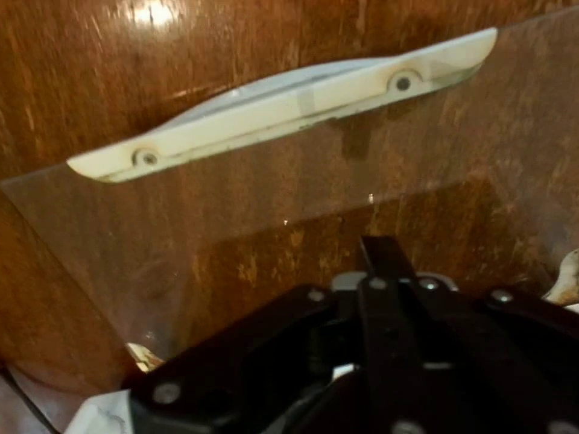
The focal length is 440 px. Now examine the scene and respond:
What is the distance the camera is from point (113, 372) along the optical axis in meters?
0.341

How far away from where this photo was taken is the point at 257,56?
0.215 metres

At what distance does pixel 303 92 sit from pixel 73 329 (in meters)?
0.247

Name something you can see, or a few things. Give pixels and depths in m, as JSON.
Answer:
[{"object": "white handle", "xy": [292, 114], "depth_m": 0.192}]

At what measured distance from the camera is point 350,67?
21.3 centimetres

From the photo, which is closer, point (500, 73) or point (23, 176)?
point (500, 73)

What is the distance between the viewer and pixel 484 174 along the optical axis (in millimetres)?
240

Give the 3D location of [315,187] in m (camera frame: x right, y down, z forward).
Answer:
(0.014, -0.017, 0.249)

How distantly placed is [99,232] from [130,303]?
5.8cm

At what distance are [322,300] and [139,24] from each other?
0.550 ft

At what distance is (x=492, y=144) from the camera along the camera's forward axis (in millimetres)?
231

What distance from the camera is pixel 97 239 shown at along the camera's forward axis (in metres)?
0.276

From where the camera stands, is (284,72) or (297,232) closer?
(284,72)

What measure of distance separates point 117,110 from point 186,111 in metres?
0.036

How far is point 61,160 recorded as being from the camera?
249mm

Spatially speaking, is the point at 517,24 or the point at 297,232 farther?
the point at 297,232

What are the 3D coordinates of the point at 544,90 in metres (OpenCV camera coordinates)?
(0.125, -0.062, 0.216)

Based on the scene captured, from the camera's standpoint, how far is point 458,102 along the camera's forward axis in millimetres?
221
